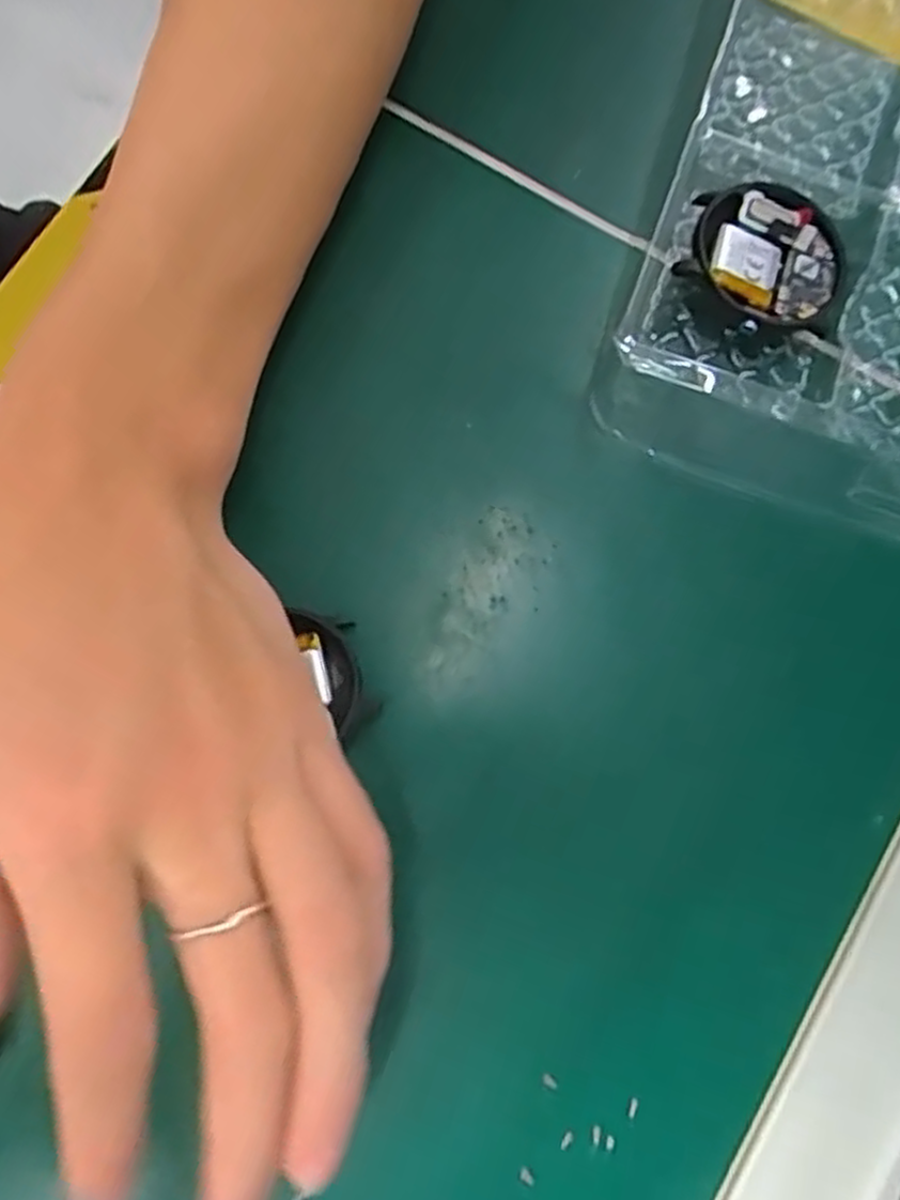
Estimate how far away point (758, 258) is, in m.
0.22
